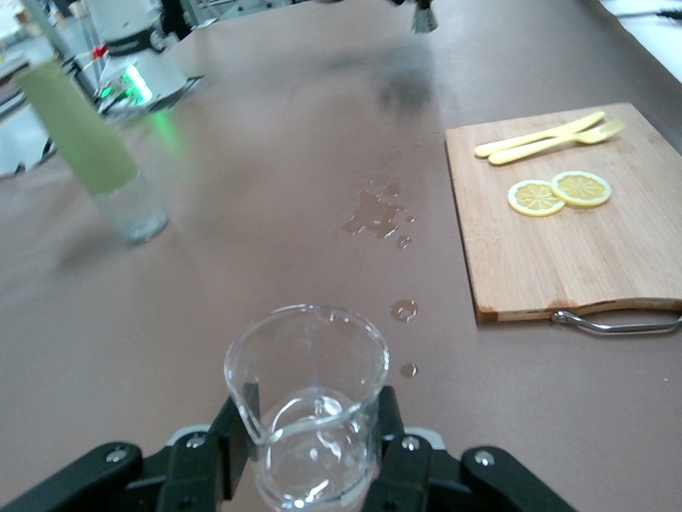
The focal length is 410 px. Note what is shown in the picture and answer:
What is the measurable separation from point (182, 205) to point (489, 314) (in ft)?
1.57

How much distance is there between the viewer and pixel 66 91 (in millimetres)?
457

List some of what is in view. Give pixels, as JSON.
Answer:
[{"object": "glass beaker", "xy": [306, 410]}]

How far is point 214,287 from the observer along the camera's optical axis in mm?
479

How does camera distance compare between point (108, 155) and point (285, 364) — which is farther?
point (108, 155)

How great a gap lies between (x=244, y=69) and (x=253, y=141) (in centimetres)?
41.8

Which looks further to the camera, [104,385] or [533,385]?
[104,385]

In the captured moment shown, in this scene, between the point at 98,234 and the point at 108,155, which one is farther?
the point at 98,234

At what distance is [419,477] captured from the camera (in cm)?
10.0

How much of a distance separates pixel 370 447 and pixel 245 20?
161.1 cm

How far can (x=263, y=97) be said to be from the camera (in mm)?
873

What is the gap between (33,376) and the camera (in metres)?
0.44

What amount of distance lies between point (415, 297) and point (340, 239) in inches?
5.05

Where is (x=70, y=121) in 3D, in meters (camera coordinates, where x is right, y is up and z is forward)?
(-0.314, 0.157, 0.470)

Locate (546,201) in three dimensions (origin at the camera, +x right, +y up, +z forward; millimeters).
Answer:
(213, 59, 431)

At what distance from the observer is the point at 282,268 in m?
0.48

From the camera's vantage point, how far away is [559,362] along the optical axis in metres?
0.33

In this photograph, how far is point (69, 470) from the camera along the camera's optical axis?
0.10 m
